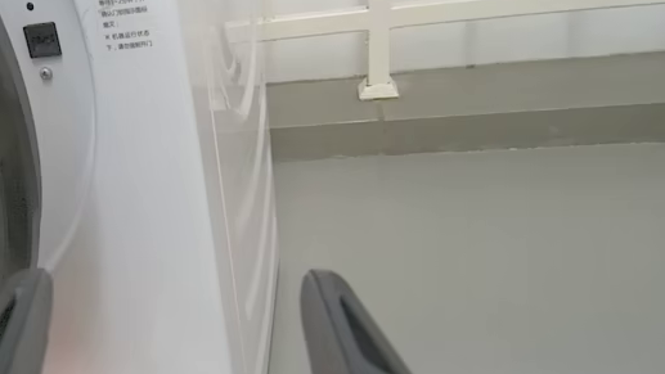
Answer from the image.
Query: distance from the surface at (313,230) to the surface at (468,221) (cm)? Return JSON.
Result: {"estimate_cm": 24.5}
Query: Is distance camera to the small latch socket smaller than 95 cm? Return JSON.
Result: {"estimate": true}
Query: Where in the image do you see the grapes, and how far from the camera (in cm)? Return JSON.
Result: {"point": null, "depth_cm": null}
